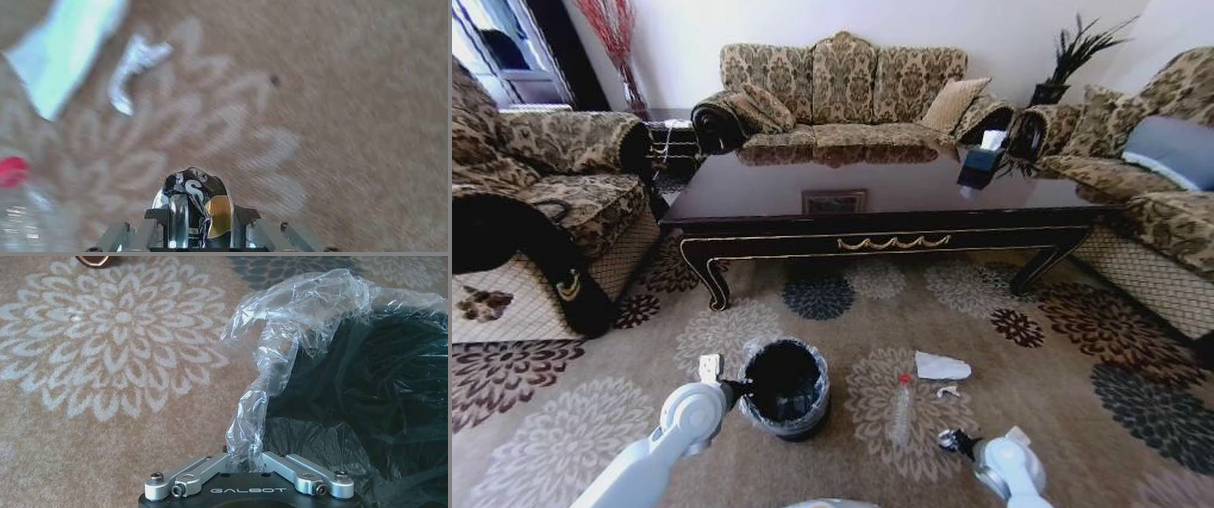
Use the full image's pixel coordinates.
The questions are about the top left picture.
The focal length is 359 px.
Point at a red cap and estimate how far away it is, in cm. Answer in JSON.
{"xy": [10, 171], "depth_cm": 33.3}
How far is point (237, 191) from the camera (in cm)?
30.3
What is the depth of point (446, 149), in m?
0.26
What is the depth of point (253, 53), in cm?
33.2
